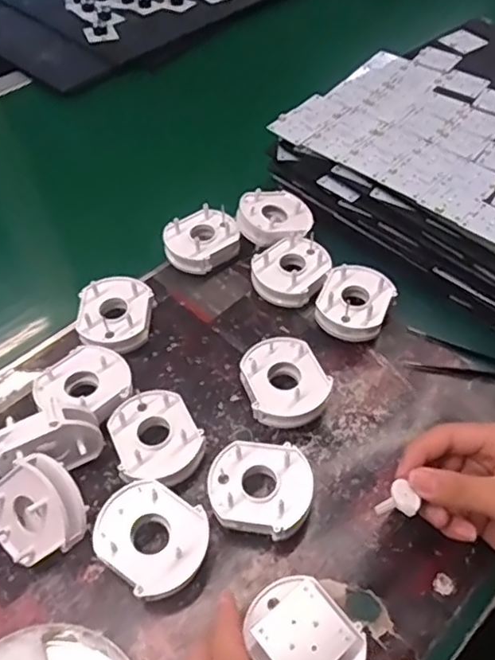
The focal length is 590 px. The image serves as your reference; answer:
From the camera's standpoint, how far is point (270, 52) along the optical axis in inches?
38.24

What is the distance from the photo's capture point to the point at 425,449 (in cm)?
37.3

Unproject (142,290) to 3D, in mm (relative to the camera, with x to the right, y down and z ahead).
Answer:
(-91, -35, 510)

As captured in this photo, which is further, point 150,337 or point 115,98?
point 115,98

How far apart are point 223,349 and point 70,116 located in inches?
21.76

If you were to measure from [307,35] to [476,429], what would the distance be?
86.2 cm

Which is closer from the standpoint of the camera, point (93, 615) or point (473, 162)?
point (93, 615)

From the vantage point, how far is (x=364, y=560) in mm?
396

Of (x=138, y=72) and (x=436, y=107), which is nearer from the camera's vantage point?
(x=436, y=107)

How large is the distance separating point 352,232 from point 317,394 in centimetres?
21.2

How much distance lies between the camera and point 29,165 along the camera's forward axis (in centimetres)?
91.1

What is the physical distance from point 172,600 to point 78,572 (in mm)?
68

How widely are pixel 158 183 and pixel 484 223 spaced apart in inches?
25.91

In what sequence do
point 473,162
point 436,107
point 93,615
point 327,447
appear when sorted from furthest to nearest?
point 436,107
point 473,162
point 327,447
point 93,615

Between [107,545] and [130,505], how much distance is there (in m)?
0.029

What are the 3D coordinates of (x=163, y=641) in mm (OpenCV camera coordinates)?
(-53, 195, 371)

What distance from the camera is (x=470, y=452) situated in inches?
15.10

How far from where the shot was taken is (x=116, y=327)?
48.8 centimetres

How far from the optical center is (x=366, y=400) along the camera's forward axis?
18.66 inches

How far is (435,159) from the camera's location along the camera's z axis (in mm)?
560

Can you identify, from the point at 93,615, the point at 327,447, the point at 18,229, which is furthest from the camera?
the point at 18,229

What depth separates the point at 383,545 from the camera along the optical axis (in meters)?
0.401

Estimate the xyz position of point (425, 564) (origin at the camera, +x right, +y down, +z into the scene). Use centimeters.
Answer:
(11.9, 15.7, 39.5)
